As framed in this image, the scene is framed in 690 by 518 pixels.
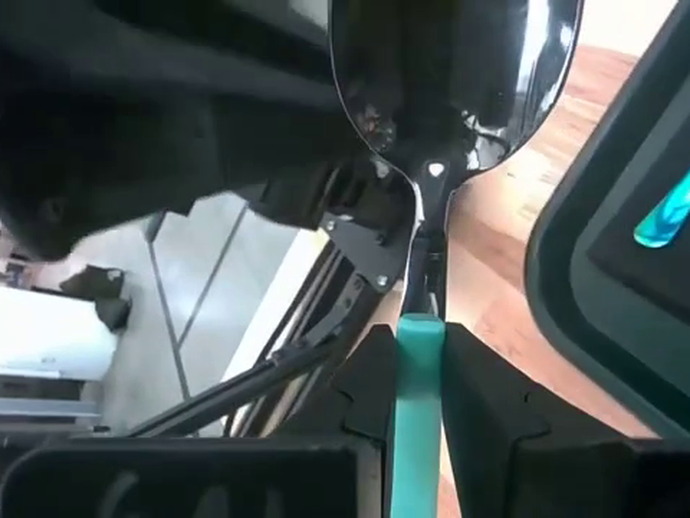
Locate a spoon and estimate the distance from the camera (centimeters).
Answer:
(444, 87), 8.8 centimeters

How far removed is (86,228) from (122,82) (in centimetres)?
3.3

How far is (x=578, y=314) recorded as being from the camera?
0.272 meters

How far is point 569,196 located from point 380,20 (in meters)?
0.236

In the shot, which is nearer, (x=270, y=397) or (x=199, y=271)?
(x=270, y=397)

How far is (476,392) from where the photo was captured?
0.244ft

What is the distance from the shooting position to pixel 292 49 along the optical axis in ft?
0.360

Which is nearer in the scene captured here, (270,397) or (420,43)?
(420,43)

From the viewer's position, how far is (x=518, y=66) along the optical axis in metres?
0.082

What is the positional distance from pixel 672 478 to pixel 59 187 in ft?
0.358

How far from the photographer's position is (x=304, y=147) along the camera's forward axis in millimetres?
118

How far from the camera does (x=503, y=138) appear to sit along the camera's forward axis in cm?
8.9

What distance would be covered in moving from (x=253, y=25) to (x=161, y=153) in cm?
3.5

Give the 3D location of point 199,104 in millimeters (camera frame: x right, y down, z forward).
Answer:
(-30, -32, 100)

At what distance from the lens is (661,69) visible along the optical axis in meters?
0.260

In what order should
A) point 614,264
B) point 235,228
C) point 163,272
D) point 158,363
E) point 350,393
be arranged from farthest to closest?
point 163,272, point 158,363, point 235,228, point 614,264, point 350,393

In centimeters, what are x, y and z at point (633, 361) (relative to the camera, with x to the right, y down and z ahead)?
(15.5, 5.5, 24.1)

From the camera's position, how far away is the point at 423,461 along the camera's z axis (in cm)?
9.0
